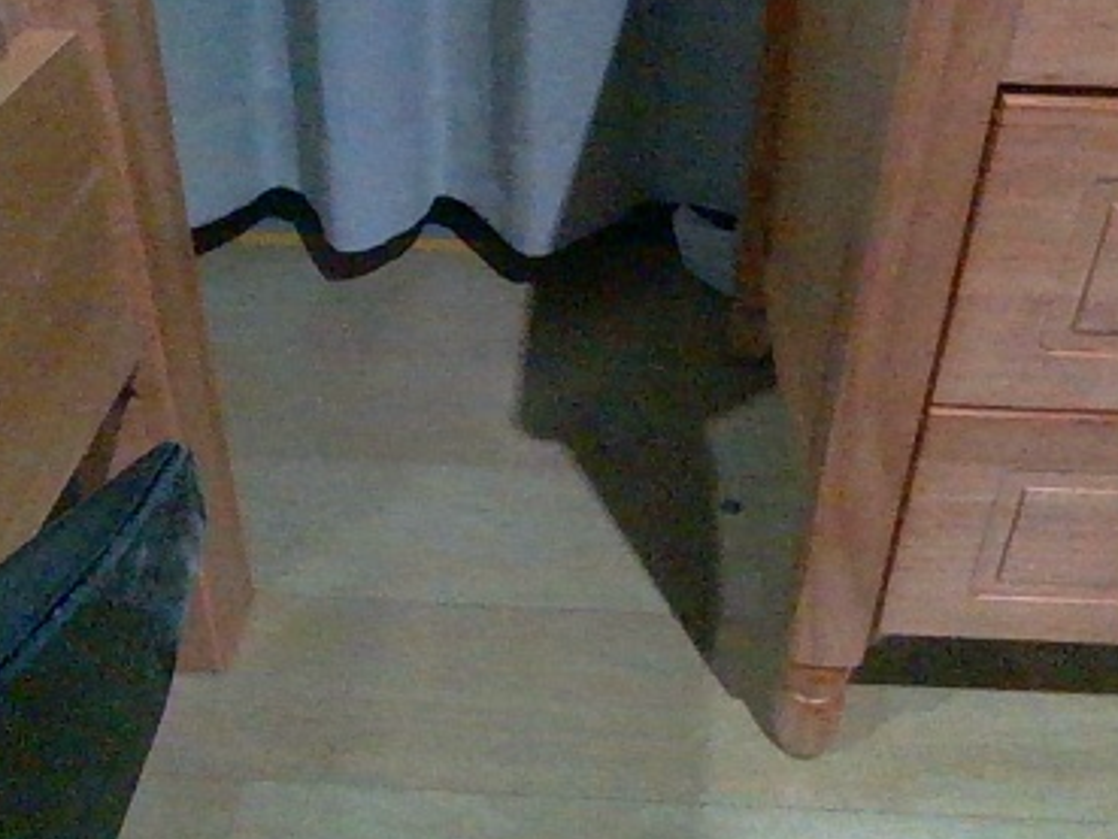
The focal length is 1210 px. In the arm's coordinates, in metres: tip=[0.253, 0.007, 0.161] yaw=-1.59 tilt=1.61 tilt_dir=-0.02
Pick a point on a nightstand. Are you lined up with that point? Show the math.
Nightstand: at (907, 258)
Where the gripper would land if lowered straight down: below the picture
Gap right in the picture ≈ 0.124 m
Gap up in the picture ≈ 0.326 m
Picture right, in the arm's axes = (cos(yaw), sin(yaw)) = (cos(-1.59), sin(-1.59)) = (-0.019, -1.000)
Picture up, in the arm's axes = (-sin(yaw), cos(yaw)) = (1.000, -0.019)
Move = gap right × picture right + gap up × picture up = 0.124 × (-0.019, -1.000) + 0.326 × (1.000, -0.019) = (0.324, -0.130) m
Target = tip + move = (0.253, 0.007) + (0.324, -0.130) = (0.577, -0.123) m
Length of the move = √(0.324² + (-0.130)²) = 0.349 m
Lined up (within 0.02 m)? 0.349 ≥ 0.02, so no
